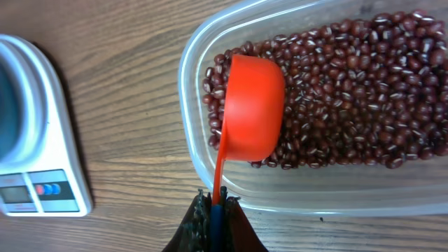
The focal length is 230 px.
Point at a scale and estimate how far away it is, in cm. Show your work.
Position in the image: (44, 191)
Edges: (45, 57), (45, 215)
Size in the image = 215 − 57 = 158 px
True size ≈ 19.5 cm
Distance = focal length × true size ÷ size in the image = 230 × 19.5 ÷ 158 = 28.4 cm
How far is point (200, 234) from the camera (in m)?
0.063
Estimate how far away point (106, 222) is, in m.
0.272
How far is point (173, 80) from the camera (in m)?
0.218
